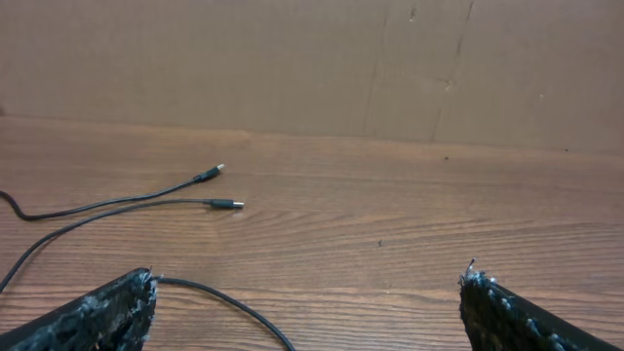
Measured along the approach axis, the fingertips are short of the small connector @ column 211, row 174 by 337 mm.
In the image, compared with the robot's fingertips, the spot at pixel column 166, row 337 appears lower.
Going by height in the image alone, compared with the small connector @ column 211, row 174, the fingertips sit lower.
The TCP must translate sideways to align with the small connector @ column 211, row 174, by 146 mm to the left.
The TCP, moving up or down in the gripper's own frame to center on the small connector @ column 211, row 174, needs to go 124 mm down.
